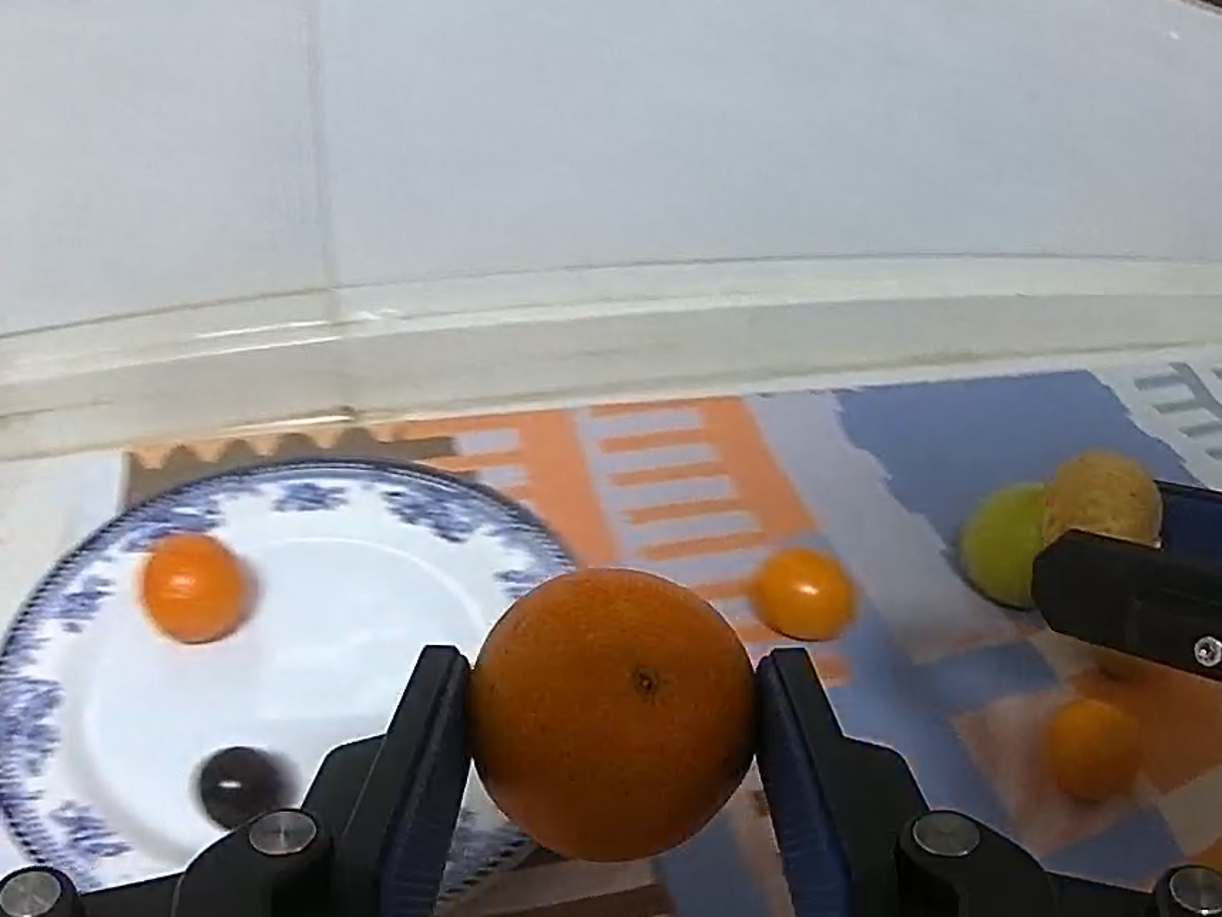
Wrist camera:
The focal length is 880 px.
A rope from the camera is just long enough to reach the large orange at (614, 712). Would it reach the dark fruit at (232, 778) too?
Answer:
no
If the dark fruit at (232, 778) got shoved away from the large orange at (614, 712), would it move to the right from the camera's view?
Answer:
no
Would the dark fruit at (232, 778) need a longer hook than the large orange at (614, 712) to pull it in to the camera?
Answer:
yes
